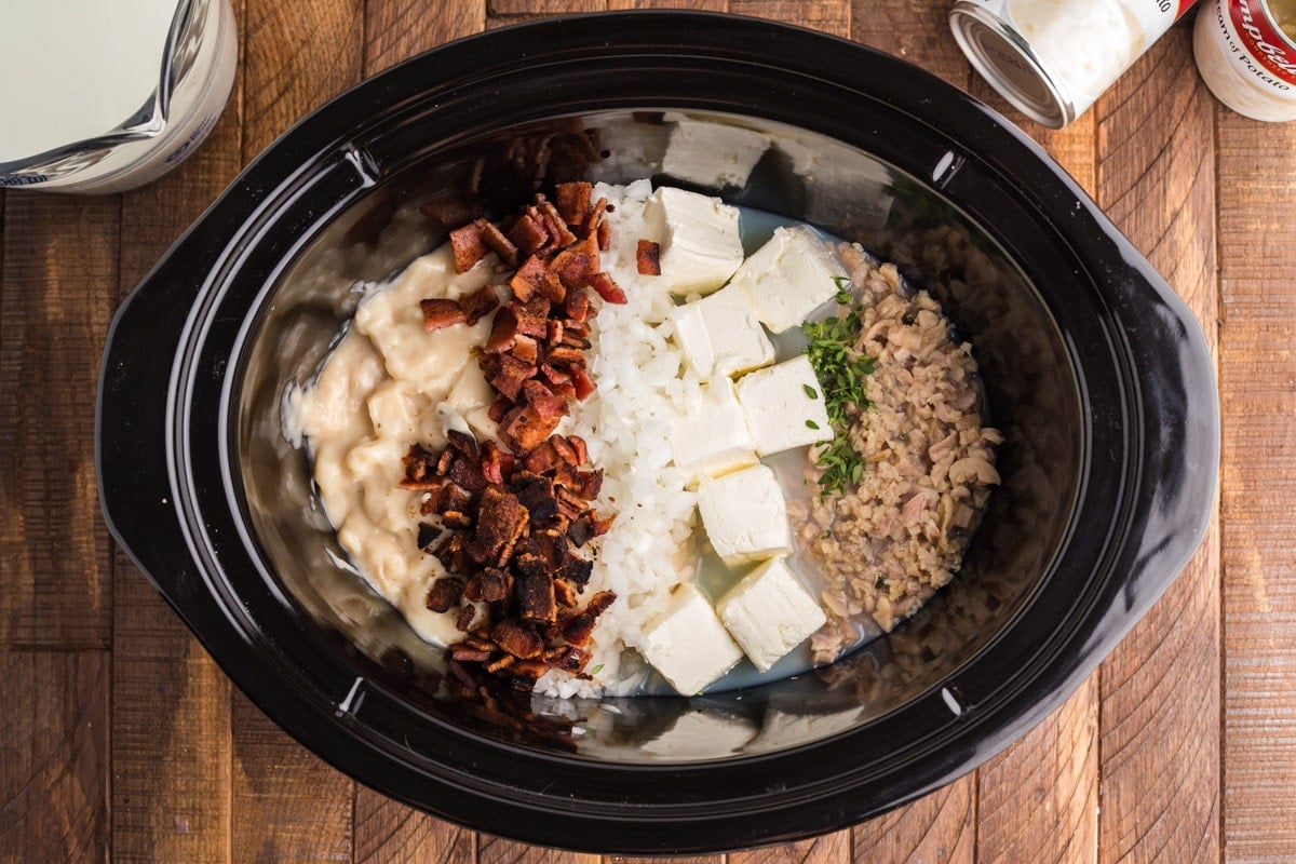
more remote of the spot at pixel (258, 204) and the spot at pixel (986, 63)	the spot at pixel (986, 63)
the cream cheese cube at pixel (790, 278) depth (from camera)	19.9 in
point-to-point distance the cream cheese cube at pixel (790, 278)–the spot at pixel (68, 403)	11.6 in
direct distance the spot at pixel (986, 63)–the spot at pixel (258, 204)	11.2 in
the spot at pixel (1110, 30) camera distance	18.3 in
depth of the spot at pixel (68, 403)	20.0 in
